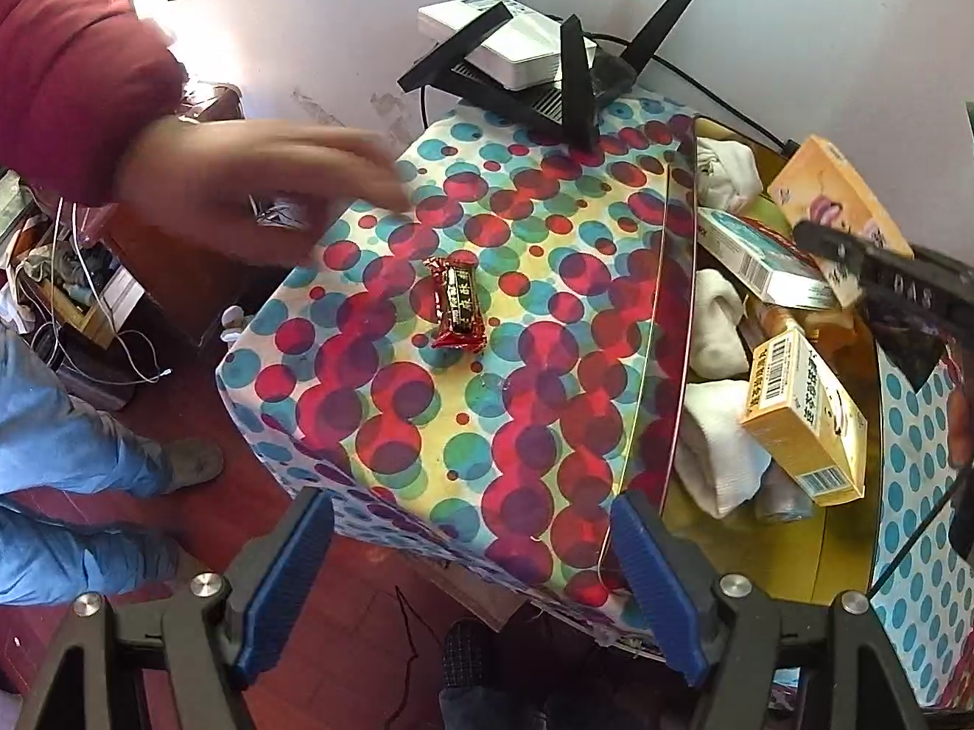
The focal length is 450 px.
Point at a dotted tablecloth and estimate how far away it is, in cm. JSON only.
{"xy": [403, 419], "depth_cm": 22.5}
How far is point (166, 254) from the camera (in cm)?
69.7
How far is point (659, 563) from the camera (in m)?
0.082
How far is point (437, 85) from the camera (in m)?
0.331
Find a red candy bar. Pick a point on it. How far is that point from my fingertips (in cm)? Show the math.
Where the fingertips would meet: pixel (469, 485), depth ~ 13.1 cm
Red candy bar: pixel (455, 301), depth ~ 23.3 cm
Ahead = object depth - fingertip depth = 23.3 - 13.1 = 10.2 cm
Right of the fingertips ~ -0.8 cm
Down from the fingertips ~ -6.9 cm
Straight-line distance = sqrt(ahead**2 + right**2 + down**2) = sqrt(10.2**2 + (-0.8)**2 + (-6.9)**2) = 12.3 cm
